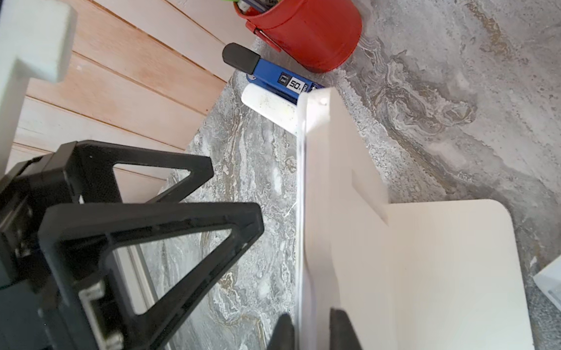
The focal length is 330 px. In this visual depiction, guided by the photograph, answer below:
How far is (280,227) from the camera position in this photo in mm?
385

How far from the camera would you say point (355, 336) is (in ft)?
0.269

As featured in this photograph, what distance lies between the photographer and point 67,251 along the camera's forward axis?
120mm

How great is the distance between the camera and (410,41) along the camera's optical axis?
321 millimetres

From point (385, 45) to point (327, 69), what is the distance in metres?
0.072

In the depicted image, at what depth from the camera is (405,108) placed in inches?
12.27

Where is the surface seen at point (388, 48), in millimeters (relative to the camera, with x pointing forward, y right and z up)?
(336, 117, 128)

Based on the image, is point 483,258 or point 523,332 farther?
point 483,258

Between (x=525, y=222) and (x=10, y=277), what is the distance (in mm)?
294

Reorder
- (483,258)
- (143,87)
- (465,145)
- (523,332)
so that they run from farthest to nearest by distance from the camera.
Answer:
(143,87) → (465,145) → (483,258) → (523,332)

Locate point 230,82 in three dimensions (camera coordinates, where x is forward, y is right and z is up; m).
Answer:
(0.503, -0.073, 0.133)

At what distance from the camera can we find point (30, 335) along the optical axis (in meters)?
0.131

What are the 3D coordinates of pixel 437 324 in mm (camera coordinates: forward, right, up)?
(261, 125, -110)

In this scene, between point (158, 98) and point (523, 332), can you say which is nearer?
point (523, 332)

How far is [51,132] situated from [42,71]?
400 millimetres

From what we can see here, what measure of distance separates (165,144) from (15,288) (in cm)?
47.4

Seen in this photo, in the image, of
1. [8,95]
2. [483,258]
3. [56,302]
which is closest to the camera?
[56,302]

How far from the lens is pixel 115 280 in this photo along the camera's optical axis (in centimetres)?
13.2

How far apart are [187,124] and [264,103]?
238 mm

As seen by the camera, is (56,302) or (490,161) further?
(490,161)

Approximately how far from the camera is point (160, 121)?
553 mm

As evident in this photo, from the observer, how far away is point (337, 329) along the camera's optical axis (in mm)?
84
